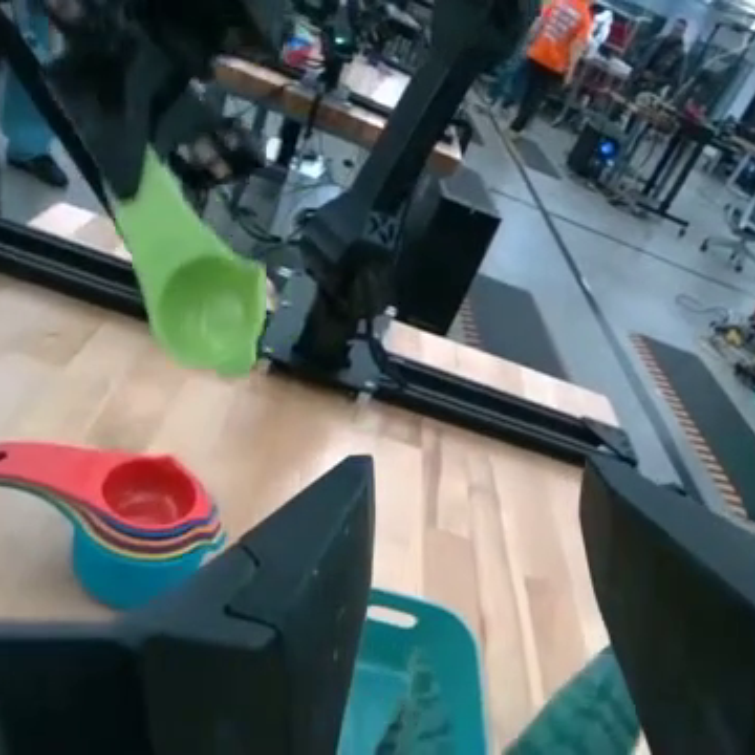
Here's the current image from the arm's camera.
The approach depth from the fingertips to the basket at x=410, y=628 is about 0.257 meters.
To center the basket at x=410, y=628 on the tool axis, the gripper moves 0.017 meters left and 0.254 meters down.
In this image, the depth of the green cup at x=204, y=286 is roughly 0.294 meters.
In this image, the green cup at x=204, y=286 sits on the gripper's left.
